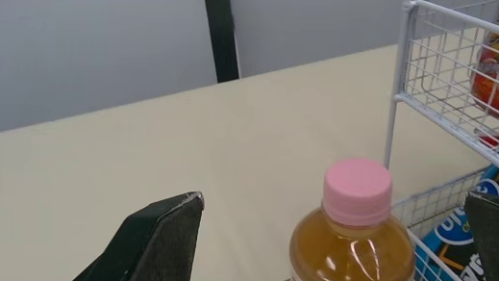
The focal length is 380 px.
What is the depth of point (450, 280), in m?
0.253
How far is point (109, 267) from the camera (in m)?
0.063
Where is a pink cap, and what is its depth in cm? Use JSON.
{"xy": [357, 193], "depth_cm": 15.6}
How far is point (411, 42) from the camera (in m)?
0.212
